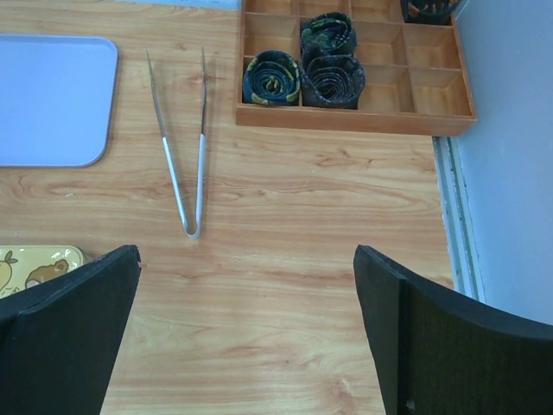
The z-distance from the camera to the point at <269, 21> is 59 cm.
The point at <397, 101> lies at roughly 58 cm from the camera.
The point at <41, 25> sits 57 cm from the camera.
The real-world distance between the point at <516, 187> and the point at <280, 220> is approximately 31 cm.
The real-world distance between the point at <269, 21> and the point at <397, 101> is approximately 24 cm.
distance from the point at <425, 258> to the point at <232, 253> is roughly 26 cm
